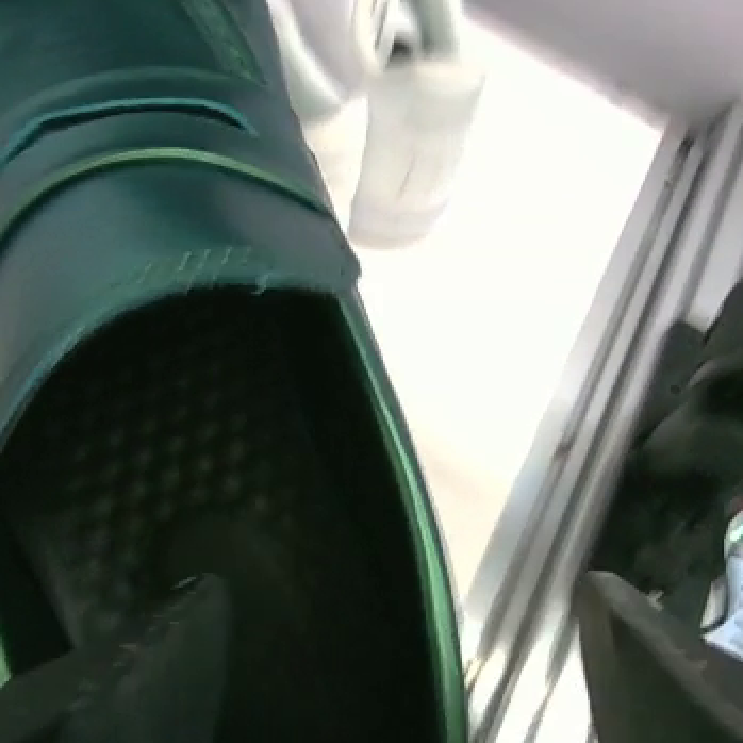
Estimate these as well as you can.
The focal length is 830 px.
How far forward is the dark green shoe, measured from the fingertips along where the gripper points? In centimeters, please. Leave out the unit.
2.8
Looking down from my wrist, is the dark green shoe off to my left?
Yes.
